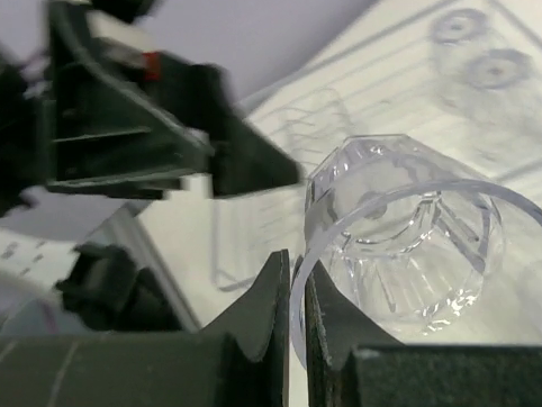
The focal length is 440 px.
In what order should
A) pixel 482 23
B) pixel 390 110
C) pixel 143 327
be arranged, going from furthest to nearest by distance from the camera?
1. pixel 390 110
2. pixel 143 327
3. pixel 482 23

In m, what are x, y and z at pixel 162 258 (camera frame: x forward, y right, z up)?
(0.696, -0.166, -0.084)

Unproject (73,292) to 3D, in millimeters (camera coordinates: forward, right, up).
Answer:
(490, -212, -96)

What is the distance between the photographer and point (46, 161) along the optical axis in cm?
21.8

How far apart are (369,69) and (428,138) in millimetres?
217

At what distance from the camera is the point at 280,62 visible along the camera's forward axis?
856mm

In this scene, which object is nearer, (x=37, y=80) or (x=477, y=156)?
(x=37, y=80)

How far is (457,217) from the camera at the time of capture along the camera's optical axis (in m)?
0.208

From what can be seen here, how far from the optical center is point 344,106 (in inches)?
27.72

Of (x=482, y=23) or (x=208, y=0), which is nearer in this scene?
(x=482, y=23)

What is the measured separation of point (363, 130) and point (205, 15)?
339mm

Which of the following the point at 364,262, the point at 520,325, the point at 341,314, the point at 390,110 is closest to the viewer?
the point at 341,314

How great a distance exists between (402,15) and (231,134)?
24.70 inches

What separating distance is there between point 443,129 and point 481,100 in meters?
0.066

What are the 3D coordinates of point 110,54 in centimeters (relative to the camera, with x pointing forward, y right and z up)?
(23.2, -8.3, 7.7)

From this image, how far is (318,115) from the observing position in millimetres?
723

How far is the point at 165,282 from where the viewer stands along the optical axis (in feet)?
2.120

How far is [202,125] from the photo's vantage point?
304 millimetres

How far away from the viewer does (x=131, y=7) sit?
0.911ft

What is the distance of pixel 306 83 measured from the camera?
31.49 inches

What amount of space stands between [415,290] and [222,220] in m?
0.484

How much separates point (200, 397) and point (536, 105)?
0.604 meters
